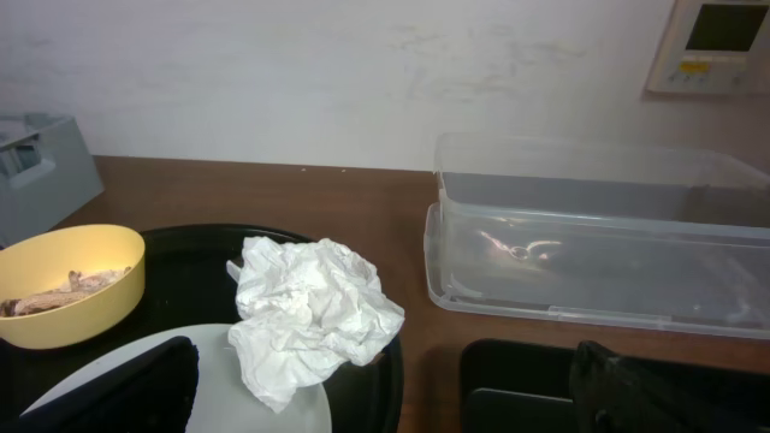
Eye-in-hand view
Looking at the napkin located at (x=321, y=322) and the round black tray located at (x=188, y=298), the one lying farther from the gripper's fingertips is the round black tray.
Along the image's vertical axis, the yellow bowl located at (x=87, y=248) is displaced from the napkin located at (x=321, y=322) in this direction: up.
Since the napkin located at (x=321, y=322) won't move, the yellow bowl located at (x=87, y=248) must go to the right in the image to meet it.
